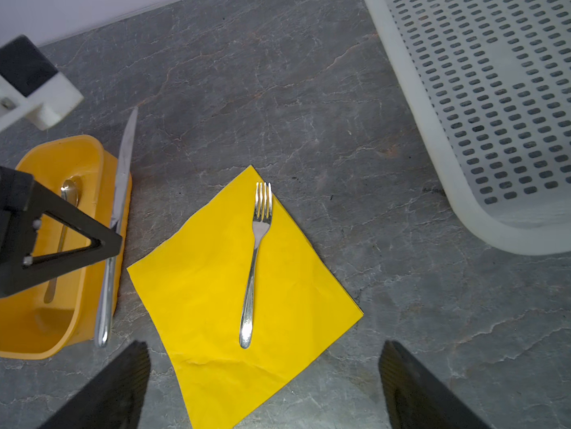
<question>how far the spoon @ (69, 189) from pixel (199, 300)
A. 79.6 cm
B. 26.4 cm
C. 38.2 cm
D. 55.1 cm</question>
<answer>B</answer>
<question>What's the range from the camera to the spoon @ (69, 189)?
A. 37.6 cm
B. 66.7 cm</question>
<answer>A</answer>
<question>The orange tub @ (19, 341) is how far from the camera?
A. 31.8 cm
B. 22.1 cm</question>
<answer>A</answer>
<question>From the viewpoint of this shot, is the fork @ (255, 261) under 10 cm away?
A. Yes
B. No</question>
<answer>B</answer>
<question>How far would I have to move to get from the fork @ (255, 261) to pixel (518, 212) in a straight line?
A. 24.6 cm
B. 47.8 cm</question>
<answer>A</answer>
